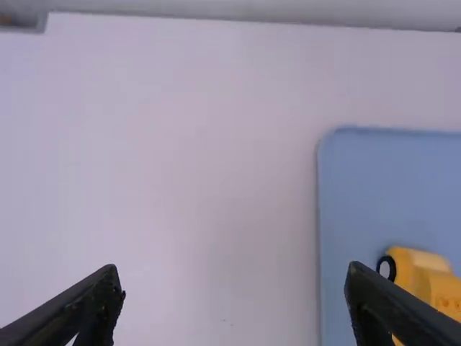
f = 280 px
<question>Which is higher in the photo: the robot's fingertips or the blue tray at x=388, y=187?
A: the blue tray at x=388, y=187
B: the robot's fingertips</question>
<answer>A</answer>
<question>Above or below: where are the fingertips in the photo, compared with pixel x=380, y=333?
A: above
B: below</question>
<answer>A</answer>
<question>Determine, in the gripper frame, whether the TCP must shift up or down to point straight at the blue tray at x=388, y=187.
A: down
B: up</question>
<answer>A</answer>
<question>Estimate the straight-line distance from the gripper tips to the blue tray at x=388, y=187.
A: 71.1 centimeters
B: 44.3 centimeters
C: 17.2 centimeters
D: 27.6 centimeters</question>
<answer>D</answer>
